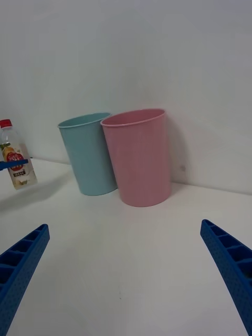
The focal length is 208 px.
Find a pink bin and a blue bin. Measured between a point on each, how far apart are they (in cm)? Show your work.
Pink bin: at (137, 154), depth ≈ 47.3 cm
Blue bin: at (89, 151), depth ≈ 57.0 cm
Offset across the image ≈ 12.9 cm
Depth offset = 57.0 - 47.3 = 9.7 cm
Distance = √(offset across the image² + depth offset²) = √(12.9² + 9.7²) = 16.1 cm
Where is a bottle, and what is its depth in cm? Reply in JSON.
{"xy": [16, 158], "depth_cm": 63.0}
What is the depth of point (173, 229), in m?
0.440
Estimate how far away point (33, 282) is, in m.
0.384
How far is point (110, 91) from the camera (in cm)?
62.1
